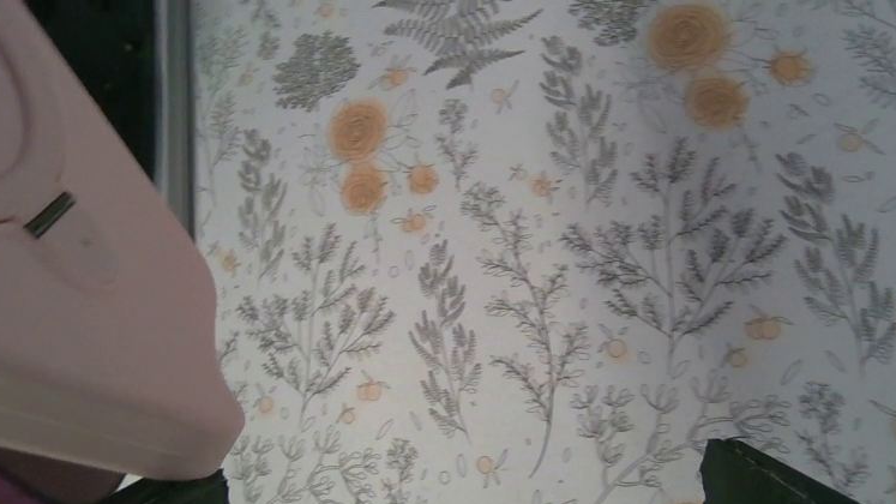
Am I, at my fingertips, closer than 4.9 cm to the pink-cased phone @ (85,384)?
no
